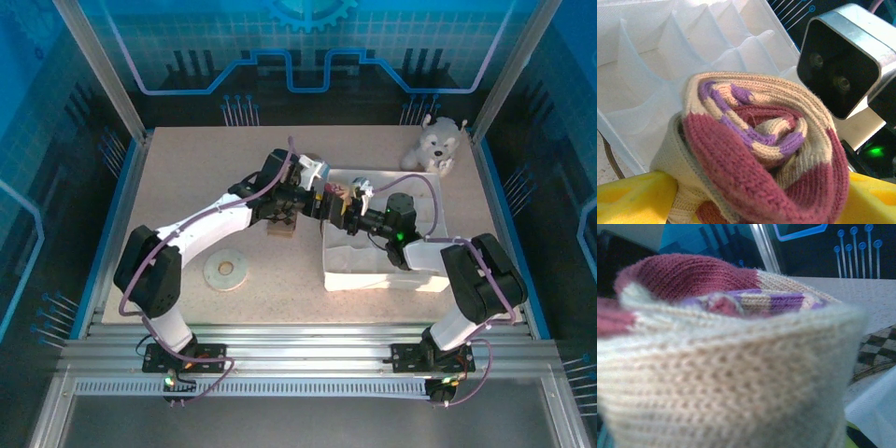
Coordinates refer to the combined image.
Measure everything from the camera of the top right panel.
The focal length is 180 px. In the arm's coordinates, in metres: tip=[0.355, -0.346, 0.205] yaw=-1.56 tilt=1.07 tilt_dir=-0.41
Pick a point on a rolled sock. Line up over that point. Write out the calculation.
Rolled sock: at (760, 154)
Spot straight below the gripper: (749, 178)
Gap right in the picture: about -0.022 m, after correcting for the viewing angle (in raw pixels, the point is right of the landing spot)
Gap up in the picture: about 0.003 m
Picture right, in the arm's axes = (cos(yaw), sin(yaw)) = (cos(-1.56), sin(-1.56)) = (0.011, -1.000)
Picture up, in the arm's axes = (-sin(yaw), cos(yaw)) = (1.000, 0.011)
Move = gap right * picture right + gap up * picture up = -0.022 * (0.011, -1.000) + 0.003 * (1.000, 0.011) = (0.003, 0.022) m
Target = tip + move = (0.355, -0.346) + (0.003, 0.022) = (0.358, -0.324) m
Length of the move = sqrt(0.003^2 + 0.022^2) = 0.022 m
Already lined up (within 0.02 m)? 0.022 >= 0.02, so no
